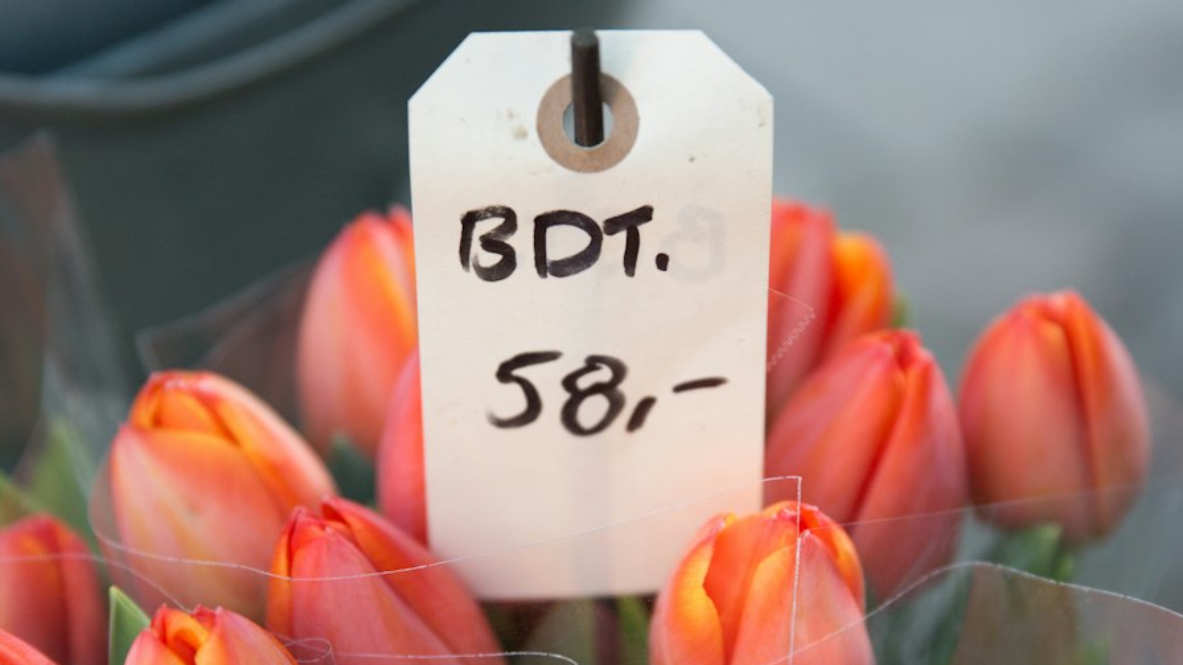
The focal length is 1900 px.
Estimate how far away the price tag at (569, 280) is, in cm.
46.7
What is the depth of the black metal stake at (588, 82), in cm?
43.3
